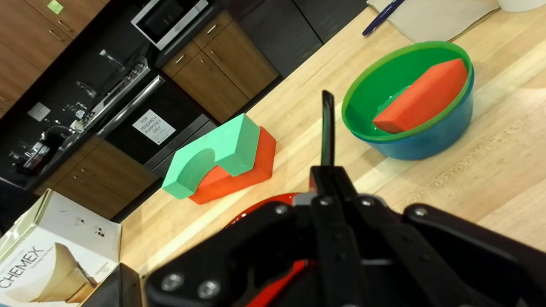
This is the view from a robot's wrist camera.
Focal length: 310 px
toward the green arch block located at (232, 142), the camera-relative depth direction for the green-and-blue bowl located at (431, 139): farther
Answer: to be horizontally centred in the photo, the green-and-blue bowl located at (431, 139) moves left.
The side of the image the orange block located at (425, 98) must move toward to reach the green arch block located at (232, 142) is the left.
toward the orange block located at (425, 98), the camera-relative depth direction for the green arch block located at (232, 142): closer
